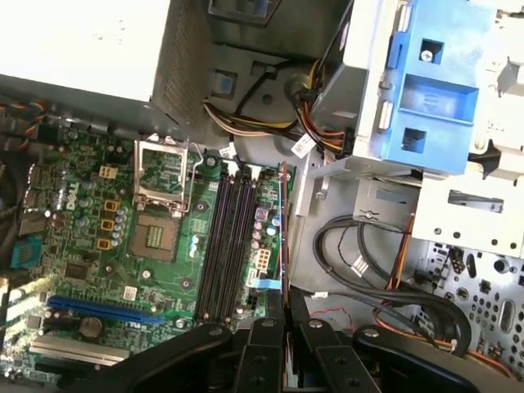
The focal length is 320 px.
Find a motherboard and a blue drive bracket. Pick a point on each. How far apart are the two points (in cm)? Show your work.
Motherboard: pixel (150, 237), depth ≈ 30.5 cm
Blue drive bracket: pixel (434, 59), depth ≈ 15.6 cm
Difference in the image plane ≈ 21.7 cm
Depth difference = 30.5 - 15.6 = 14.9 cm
Straight-line distance = sqrt(difference in the image plane^2 + depth difference^2) = sqrt(21.7^2 + 14.9^2) = 26.3 cm
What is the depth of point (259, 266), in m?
0.300
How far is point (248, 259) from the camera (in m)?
0.307
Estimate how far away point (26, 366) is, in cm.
30.7
